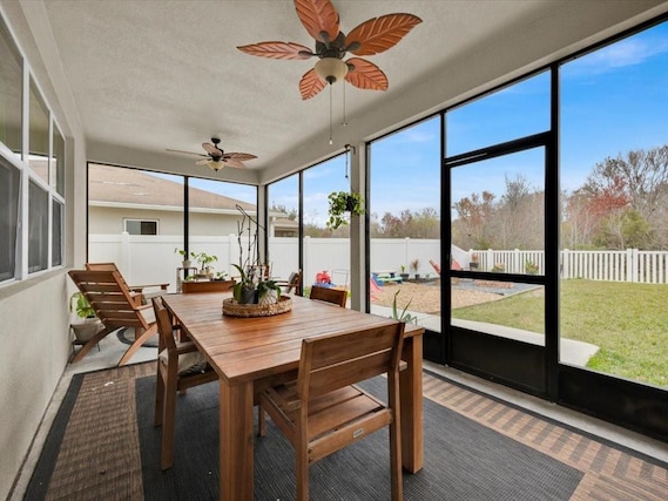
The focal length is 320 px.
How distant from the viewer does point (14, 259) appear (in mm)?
1927

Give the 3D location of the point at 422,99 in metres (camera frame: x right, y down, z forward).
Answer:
(0.87, -1.49, 3.10)

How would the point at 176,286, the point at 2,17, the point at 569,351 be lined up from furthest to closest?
1. the point at 176,286
2. the point at 569,351
3. the point at 2,17

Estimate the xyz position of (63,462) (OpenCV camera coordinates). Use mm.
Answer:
(-1430, 1128, 1731)

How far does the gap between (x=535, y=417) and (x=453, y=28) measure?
2.82m

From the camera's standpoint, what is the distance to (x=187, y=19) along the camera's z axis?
2.31 metres

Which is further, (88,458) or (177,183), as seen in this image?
(177,183)

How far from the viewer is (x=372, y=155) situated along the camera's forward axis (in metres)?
3.88

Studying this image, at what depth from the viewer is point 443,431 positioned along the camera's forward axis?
1944mm

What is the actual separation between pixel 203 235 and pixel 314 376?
18.6 ft

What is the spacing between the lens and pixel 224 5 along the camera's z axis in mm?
2164

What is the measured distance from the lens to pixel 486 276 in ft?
8.83

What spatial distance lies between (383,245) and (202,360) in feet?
8.05

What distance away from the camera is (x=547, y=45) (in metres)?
2.18

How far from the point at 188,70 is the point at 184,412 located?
9.53 feet

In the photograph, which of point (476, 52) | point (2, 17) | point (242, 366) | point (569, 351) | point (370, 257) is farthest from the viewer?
point (370, 257)

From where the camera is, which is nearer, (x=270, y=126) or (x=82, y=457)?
(x=82, y=457)

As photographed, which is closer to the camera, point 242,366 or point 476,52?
point 242,366

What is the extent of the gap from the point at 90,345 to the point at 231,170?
4.00 meters

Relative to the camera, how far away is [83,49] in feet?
8.80

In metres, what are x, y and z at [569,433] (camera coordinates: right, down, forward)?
(1.43, 1.10, 1.86)

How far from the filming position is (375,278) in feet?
12.7

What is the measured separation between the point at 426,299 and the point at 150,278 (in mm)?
4916
